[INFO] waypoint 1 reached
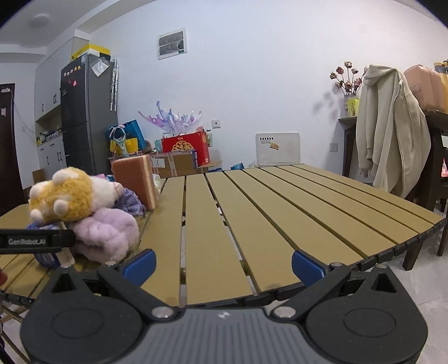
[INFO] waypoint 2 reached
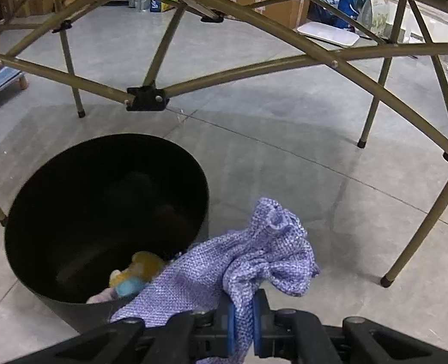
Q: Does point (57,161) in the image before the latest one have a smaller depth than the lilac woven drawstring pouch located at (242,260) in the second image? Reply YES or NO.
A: NO
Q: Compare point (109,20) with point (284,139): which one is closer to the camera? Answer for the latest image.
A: point (284,139)
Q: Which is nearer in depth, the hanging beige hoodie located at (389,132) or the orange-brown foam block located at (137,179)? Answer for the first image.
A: the orange-brown foam block
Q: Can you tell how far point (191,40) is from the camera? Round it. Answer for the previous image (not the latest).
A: 169 cm
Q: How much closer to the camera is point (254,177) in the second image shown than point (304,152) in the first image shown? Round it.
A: 120 cm
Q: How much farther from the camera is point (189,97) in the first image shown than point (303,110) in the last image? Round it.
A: 97 cm
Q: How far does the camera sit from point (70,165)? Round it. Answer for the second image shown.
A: 36 cm
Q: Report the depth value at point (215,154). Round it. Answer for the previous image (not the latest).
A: 203 cm
